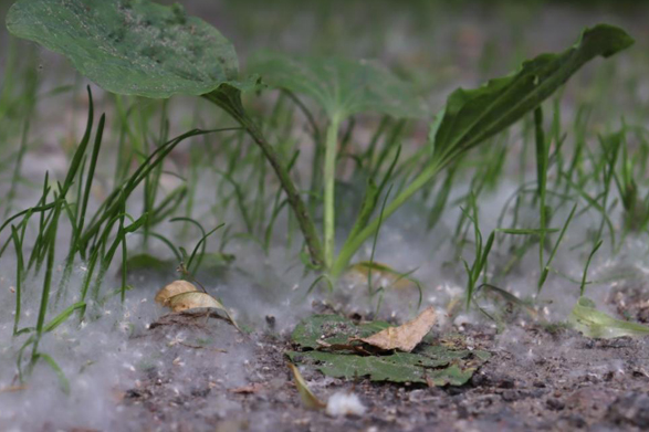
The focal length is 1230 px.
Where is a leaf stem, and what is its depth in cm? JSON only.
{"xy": [275, 161], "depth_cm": 40.9}
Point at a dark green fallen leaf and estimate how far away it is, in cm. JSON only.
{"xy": [379, 366], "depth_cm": 36.7}
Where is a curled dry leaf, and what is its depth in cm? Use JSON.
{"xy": [189, 299], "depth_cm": 38.8}
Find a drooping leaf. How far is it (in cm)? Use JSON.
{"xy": [127, 41], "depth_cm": 40.0}
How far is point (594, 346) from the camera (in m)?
0.387
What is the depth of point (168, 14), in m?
0.415
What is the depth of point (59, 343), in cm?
36.1
